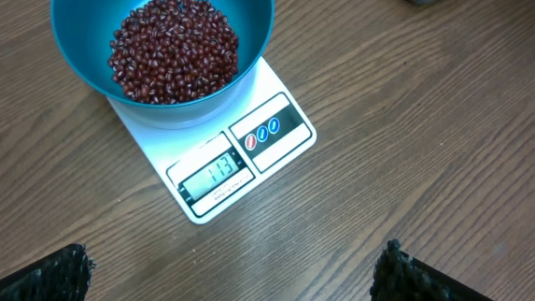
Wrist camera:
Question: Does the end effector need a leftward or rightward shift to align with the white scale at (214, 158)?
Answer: Left, no doubt.

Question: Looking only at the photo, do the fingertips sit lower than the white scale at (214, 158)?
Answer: Yes.

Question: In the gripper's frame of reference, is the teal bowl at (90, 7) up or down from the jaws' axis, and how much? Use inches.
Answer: 2.8 in up in the tool frame.

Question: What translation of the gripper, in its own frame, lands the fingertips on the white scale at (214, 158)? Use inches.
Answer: It's 0.9 in left, 2.4 in down and 7.5 in forward.

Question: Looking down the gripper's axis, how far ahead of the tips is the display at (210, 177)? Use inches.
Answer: Something like 7.2 in.

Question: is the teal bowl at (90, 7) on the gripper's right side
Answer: no

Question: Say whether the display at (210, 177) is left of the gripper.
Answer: yes

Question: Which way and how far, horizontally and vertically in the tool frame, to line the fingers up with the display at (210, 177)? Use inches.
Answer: Aligning the claw with the display at (210, 177) in the gripper's frame takes 1.0 in left and 3.0 in down.

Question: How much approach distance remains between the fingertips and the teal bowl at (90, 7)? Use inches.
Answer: About 8.6 in, forward only.

